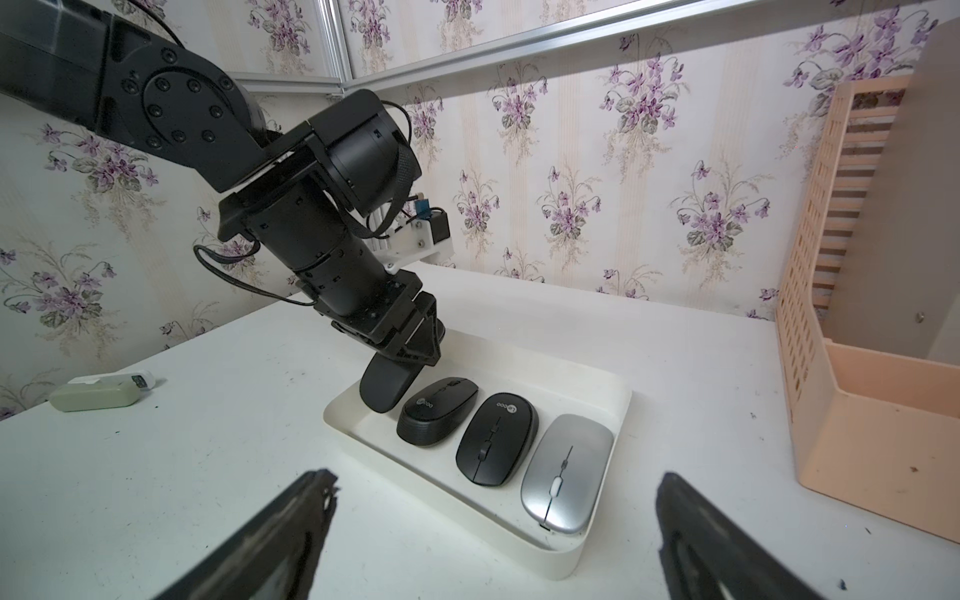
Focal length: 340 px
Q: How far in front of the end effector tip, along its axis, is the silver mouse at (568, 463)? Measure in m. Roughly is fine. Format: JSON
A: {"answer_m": 0.13}
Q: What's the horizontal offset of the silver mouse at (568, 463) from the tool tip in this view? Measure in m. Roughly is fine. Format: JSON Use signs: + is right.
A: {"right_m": 0.07}
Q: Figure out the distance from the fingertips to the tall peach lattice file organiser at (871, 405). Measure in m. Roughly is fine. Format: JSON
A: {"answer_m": 0.28}
